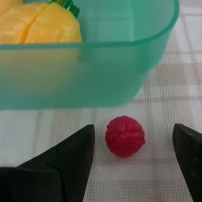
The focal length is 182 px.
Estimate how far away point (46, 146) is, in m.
0.109
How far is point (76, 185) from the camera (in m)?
0.077
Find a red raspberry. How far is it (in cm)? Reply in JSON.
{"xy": [124, 136], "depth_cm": 9.7}
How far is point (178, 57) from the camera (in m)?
0.138
